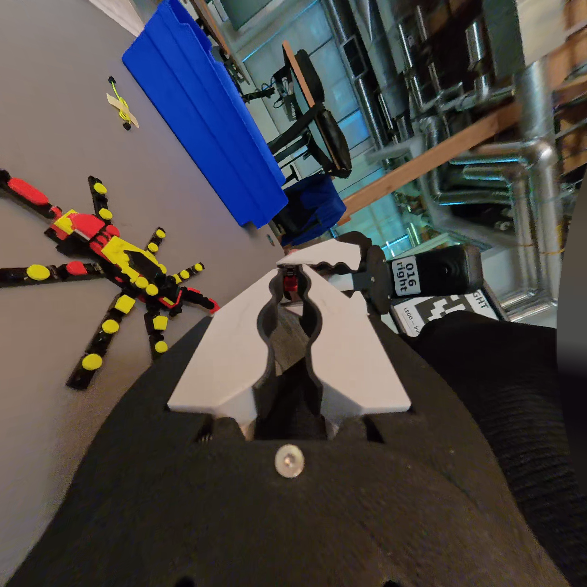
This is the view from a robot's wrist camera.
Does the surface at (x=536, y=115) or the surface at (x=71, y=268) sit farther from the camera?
the surface at (x=536, y=115)
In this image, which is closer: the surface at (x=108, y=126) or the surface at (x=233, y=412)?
the surface at (x=233, y=412)
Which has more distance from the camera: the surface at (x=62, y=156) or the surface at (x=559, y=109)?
the surface at (x=559, y=109)
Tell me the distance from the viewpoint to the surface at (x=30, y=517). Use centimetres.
9.1 cm
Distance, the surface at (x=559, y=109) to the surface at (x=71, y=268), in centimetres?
348.5 cm
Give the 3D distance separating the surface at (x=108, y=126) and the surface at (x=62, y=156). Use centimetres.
9.2 cm
